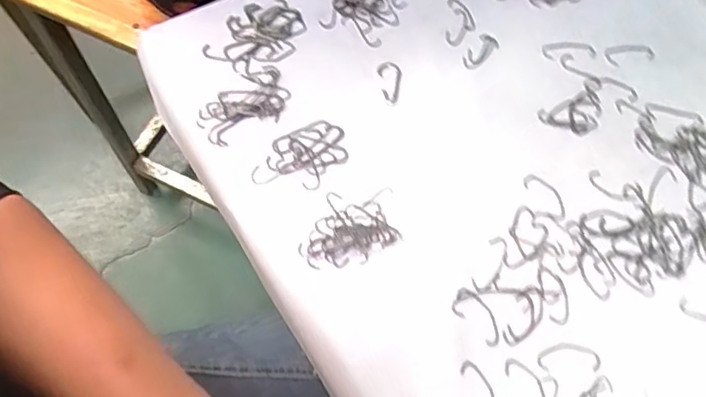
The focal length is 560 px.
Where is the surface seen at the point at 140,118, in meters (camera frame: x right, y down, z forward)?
(-0.526, -0.197, 1.384)

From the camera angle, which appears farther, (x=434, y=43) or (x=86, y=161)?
(x=86, y=161)

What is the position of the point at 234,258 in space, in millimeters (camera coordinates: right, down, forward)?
(-270, 135, 1272)

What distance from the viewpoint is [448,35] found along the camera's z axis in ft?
1.48

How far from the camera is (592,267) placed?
377 millimetres

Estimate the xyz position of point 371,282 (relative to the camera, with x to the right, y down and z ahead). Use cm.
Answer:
(1.2, 5.5, 36.9)

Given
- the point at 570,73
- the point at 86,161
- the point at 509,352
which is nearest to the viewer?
the point at 509,352

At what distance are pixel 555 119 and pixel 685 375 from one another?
7.61 inches

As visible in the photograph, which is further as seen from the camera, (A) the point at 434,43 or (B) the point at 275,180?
(A) the point at 434,43

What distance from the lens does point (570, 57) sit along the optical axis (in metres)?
0.45

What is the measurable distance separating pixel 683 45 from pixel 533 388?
1.003 feet

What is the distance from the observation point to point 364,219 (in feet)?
1.27

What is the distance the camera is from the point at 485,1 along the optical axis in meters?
0.47

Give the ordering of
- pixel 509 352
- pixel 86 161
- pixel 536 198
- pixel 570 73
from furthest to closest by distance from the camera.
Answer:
pixel 86 161 → pixel 570 73 → pixel 536 198 → pixel 509 352

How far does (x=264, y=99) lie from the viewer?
0.42 meters

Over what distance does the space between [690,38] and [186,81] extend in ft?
1.33

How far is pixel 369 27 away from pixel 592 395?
314 mm

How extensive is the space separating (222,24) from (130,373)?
301mm

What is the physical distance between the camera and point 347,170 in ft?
1.32

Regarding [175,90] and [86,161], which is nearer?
[175,90]

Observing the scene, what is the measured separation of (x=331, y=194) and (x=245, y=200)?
2.39 inches

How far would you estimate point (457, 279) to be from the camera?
37.0 cm

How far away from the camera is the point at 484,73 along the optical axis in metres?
0.44
